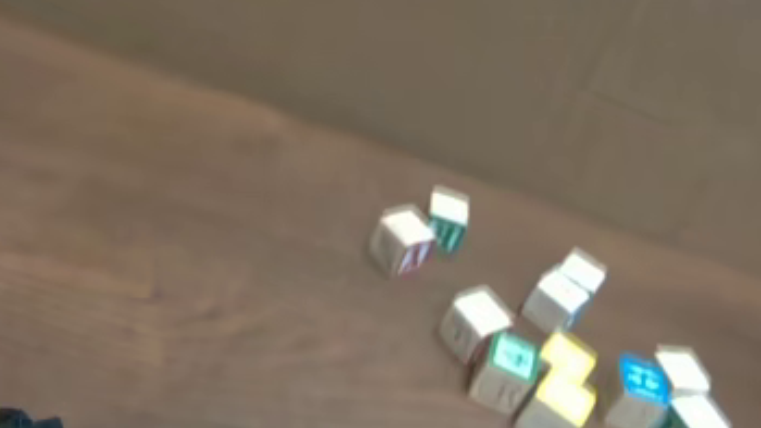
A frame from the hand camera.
the cube at (507, 366) est. width:
33 millimetres.
camera range to the cube at (507, 366):
408 millimetres.
